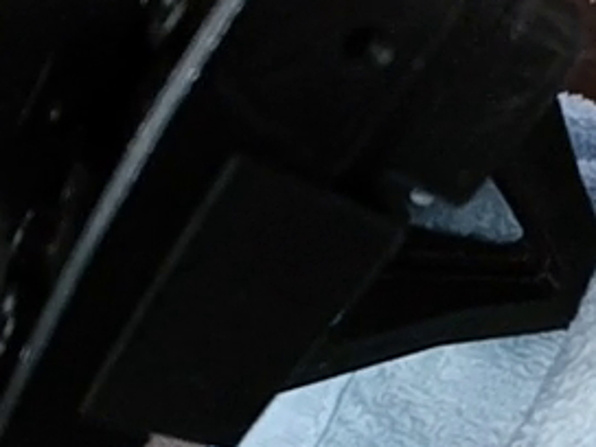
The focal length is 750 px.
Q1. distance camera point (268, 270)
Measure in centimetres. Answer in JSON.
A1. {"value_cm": 5.5}

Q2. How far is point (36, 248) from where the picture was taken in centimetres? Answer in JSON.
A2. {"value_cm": 7.1}

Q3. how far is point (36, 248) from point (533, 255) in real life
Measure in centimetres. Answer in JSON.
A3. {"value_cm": 8.9}

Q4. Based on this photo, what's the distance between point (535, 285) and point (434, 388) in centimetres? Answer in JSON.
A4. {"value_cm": 2.9}

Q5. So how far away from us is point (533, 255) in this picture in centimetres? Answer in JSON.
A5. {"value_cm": 12.8}

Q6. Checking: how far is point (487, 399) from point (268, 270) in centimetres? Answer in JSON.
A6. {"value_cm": 9.2}

